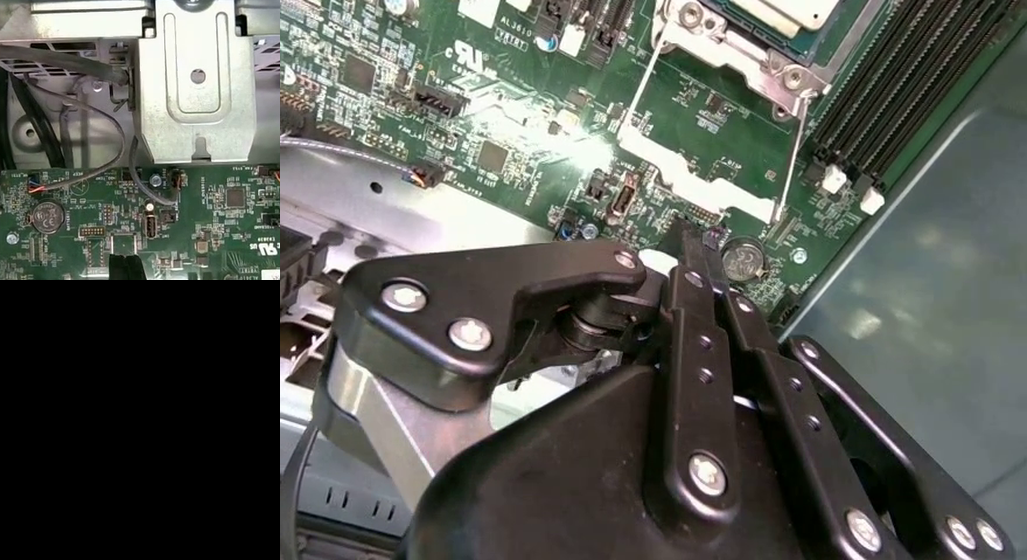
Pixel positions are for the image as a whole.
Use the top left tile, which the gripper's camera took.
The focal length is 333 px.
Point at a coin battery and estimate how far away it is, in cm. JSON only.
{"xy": [46, 215], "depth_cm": 21.1}
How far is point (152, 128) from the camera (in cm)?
13.6
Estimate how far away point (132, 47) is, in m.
0.148
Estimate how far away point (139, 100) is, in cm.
14.0
